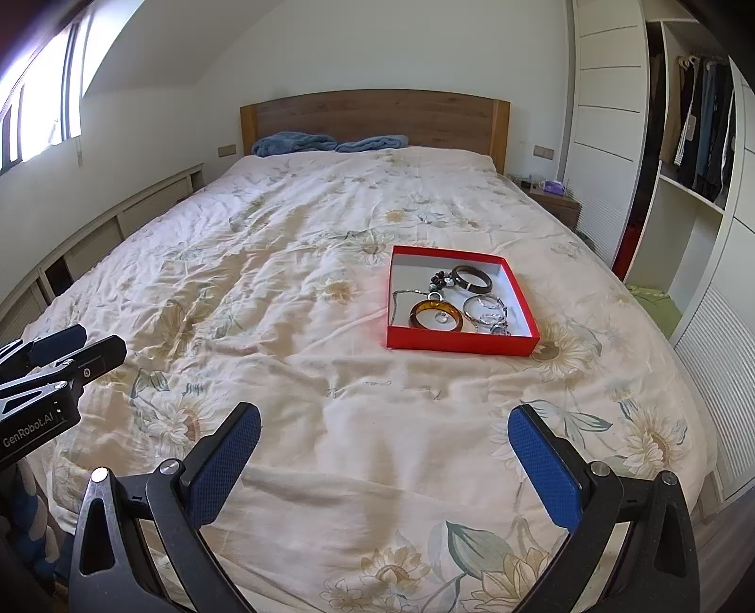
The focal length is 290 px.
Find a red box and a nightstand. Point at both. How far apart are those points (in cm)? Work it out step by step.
Red box: pixel (413, 264), depth ≈ 51.7 cm
Nightstand: pixel (562, 207), depth ≈ 154.3 cm
Difference across the image ≈ 128.5 cm
Depth difference = 154.3 - 51.7 = 102.6 cm
Total distance = √(difference across the image² + depth difference²) = √(128.5² + 102.6²) = 164.4 cm
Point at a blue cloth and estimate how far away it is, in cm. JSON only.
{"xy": [279, 143], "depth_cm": 137.0}
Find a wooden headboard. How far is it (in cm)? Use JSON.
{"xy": [441, 120], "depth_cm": 155.8}
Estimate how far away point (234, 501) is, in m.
0.207
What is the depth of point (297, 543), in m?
0.182
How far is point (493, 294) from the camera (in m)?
0.465
